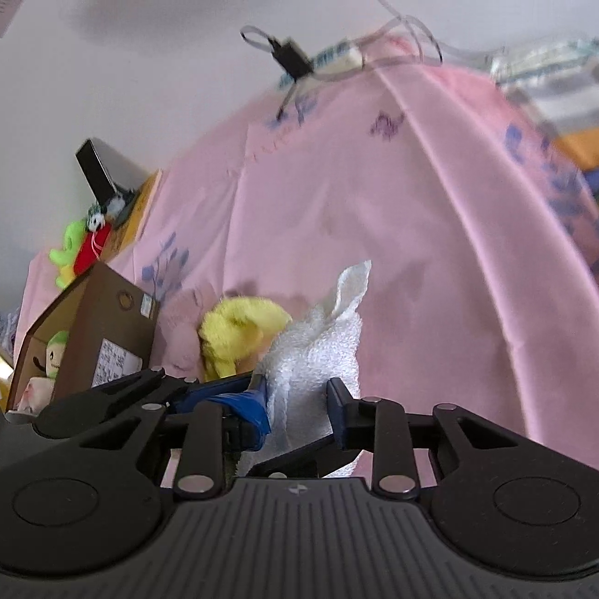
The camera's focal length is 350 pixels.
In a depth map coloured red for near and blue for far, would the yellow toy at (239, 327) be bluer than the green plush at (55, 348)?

No.

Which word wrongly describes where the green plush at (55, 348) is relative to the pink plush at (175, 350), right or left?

Right.

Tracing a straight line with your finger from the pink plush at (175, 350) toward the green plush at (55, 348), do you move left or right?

Left.

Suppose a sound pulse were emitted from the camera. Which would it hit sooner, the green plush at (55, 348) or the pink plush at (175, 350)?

The pink plush.

